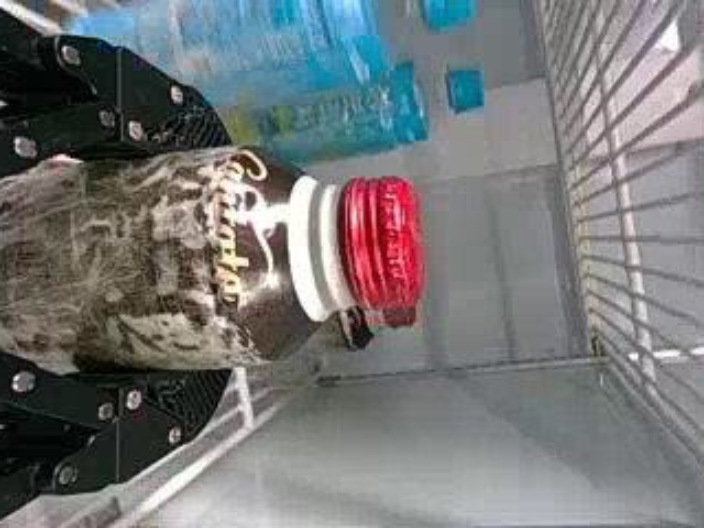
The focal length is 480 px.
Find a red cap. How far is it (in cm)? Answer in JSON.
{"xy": [379, 203], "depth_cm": 13.2}
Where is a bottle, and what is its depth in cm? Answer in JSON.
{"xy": [181, 258], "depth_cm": 11.6}
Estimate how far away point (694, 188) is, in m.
0.453
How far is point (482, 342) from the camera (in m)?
0.505
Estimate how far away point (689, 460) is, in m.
0.243
